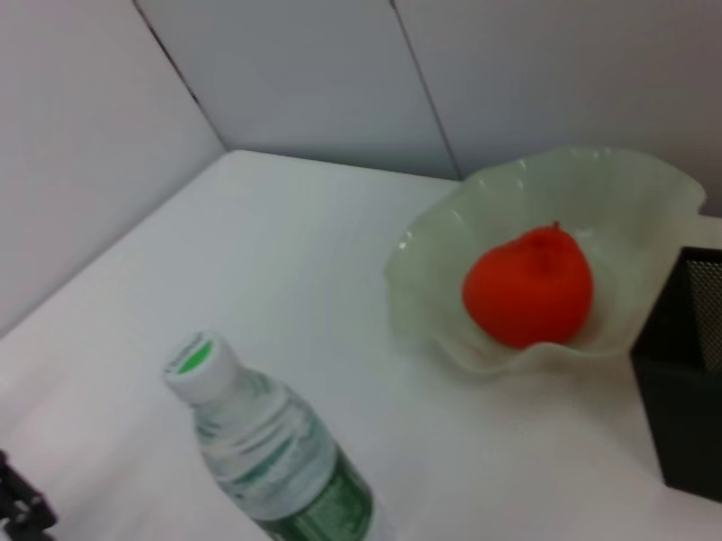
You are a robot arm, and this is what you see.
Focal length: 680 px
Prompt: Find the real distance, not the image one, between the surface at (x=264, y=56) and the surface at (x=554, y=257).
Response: roughly 44.3 cm

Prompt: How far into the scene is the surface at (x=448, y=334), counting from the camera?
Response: Depth: 46.1 cm.

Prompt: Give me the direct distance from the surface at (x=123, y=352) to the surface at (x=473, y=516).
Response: Estimated: 40.8 cm.

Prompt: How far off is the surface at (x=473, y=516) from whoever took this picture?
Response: Roughly 38.9 cm from the viewpoint.

